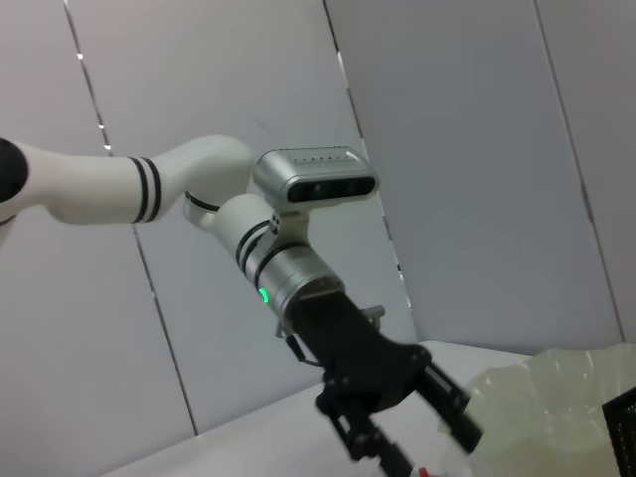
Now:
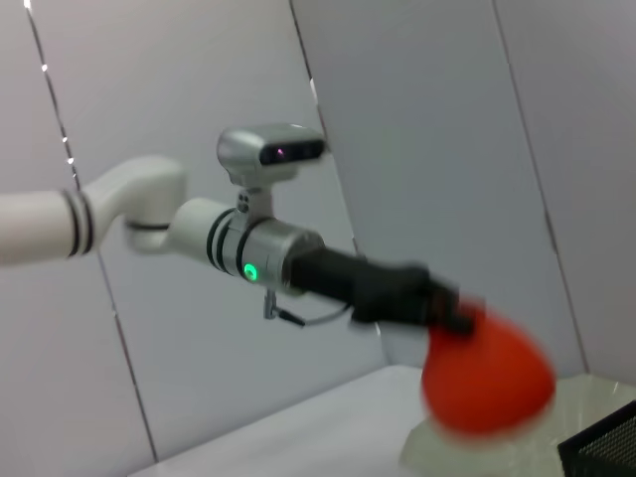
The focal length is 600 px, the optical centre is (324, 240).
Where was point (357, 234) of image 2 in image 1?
[387, 212]
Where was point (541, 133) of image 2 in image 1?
[575, 103]
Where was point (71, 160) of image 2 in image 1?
[108, 145]
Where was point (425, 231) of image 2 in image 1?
[457, 206]
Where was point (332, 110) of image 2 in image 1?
[360, 89]
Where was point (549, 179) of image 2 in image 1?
[583, 150]
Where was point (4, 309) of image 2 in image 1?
[49, 290]
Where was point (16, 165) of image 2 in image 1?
[56, 151]
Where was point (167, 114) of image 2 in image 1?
[199, 98]
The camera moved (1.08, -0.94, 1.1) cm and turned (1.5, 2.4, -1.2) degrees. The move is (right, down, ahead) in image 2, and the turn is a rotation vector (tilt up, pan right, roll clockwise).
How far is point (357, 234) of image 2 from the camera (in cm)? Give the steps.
Match in image 1: (387, 212)
Lens distortion: small
Corrected for the turn = (387, 212) rotated by (-1.5, -2.4, 1.2) degrees = (362, 229)
Shift in x = 362 − 357 = 5 px, too small to triangulate
Depth ≈ 103.6 cm
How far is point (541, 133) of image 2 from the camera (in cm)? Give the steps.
Match in image 1: (575, 103)
Lens distortion: small
Corrected for the turn = (575, 103) rotated by (-1.5, -2.4, 1.2) degrees = (547, 126)
Shift in y = 126 − 133 = -7 px, too small to triangulate
Depth ≈ 68.3 cm
